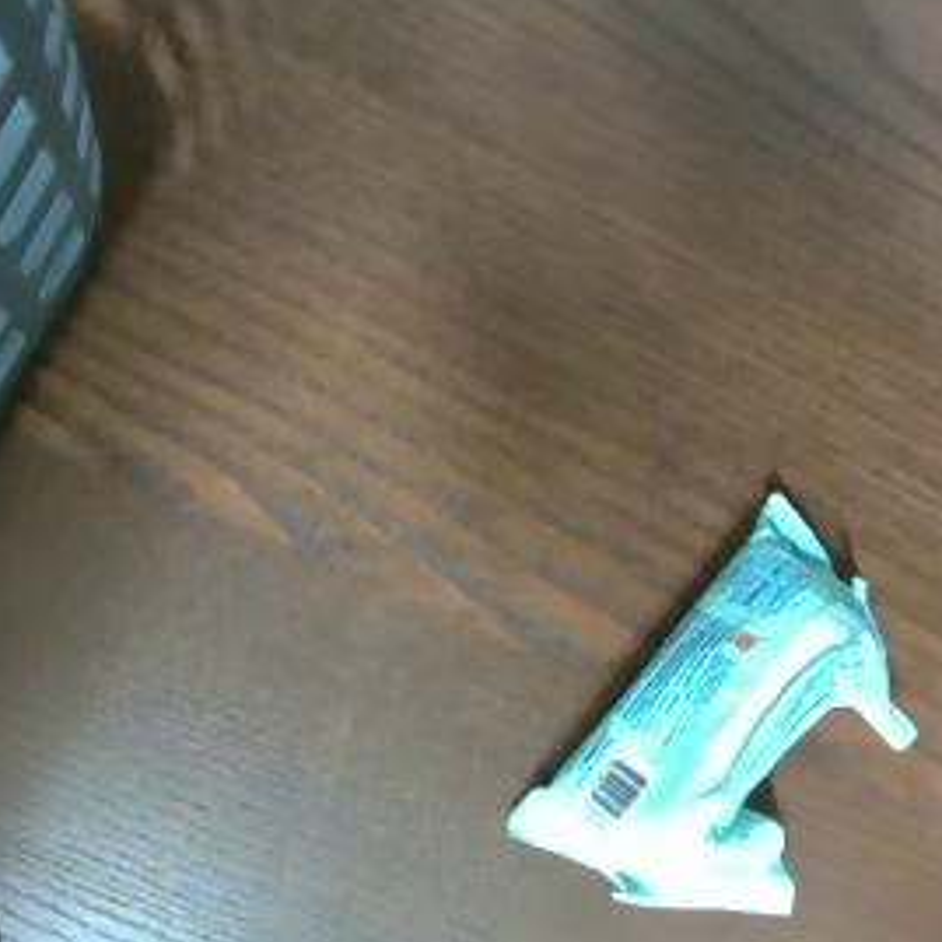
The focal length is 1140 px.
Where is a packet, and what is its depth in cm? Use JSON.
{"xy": [772, 656], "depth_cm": 31.5}
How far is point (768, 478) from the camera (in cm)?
36.4
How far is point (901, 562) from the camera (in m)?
0.368
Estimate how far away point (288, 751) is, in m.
0.333
